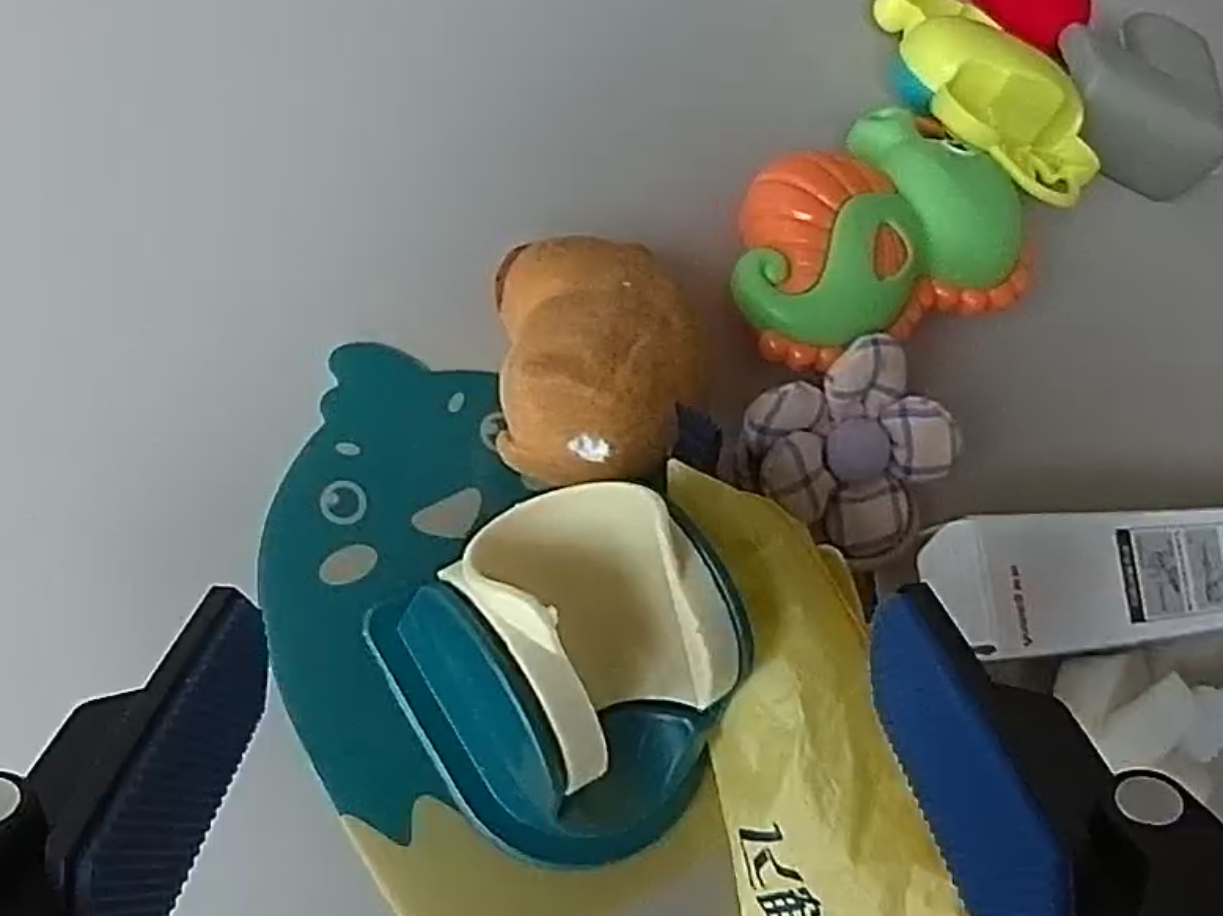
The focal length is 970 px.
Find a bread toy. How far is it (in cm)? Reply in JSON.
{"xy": [594, 352], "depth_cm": 14.3}
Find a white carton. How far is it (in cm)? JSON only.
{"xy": [1168, 569], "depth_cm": 15.8}
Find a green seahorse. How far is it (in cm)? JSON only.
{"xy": [884, 233], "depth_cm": 17.6}
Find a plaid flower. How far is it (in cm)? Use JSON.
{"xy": [854, 447], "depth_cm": 16.8}
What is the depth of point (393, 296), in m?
0.173
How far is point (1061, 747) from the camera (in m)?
0.077
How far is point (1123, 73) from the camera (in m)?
0.218
